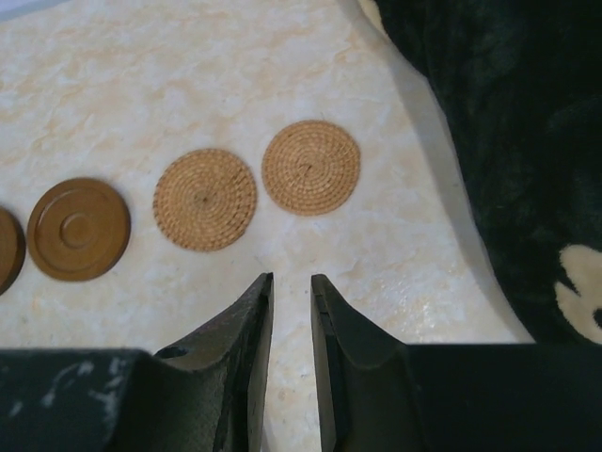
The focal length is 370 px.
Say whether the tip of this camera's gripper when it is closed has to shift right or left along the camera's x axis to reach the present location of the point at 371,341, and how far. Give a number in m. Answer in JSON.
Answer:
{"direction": "right", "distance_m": 0.019}

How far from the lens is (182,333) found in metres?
0.355

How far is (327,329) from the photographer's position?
93mm

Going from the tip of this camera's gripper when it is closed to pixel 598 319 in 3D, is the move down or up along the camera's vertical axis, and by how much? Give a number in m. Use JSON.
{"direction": "down", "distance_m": 0.035}

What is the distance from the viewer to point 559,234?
23.1 cm

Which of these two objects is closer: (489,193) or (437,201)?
(489,193)

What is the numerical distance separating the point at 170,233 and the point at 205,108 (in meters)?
0.138

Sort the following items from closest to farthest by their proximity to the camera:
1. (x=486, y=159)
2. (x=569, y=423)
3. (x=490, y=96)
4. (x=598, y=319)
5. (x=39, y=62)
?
(x=569, y=423) < (x=598, y=319) < (x=490, y=96) < (x=486, y=159) < (x=39, y=62)

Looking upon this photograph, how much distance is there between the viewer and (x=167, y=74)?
0.408 metres

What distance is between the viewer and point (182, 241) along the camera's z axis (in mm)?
367

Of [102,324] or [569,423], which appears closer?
[569,423]

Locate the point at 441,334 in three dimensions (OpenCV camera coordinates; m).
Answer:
(0.127, 0.095, 0.331)

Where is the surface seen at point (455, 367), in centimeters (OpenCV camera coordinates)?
(1.4, 1.2, 3.2)

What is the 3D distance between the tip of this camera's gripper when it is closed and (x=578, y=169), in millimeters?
176

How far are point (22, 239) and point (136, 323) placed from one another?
0.157 m

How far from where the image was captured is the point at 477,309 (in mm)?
331

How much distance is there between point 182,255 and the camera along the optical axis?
0.369m

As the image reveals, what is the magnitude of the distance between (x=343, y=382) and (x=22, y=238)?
1.441 feet

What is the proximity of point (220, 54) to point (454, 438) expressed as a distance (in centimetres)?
44.2

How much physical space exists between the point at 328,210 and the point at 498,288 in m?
0.170

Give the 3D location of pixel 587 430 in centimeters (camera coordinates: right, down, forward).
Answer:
(2.3, 1.6, 2.9)

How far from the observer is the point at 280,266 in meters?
0.357

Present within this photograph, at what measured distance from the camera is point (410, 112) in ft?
1.217

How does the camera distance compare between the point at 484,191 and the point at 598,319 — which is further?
the point at 484,191

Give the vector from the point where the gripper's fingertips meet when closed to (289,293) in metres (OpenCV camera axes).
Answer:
(-0.007, 0.041, 0.202)

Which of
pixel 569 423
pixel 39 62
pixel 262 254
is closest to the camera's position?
pixel 569 423

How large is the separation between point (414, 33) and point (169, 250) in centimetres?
31.1
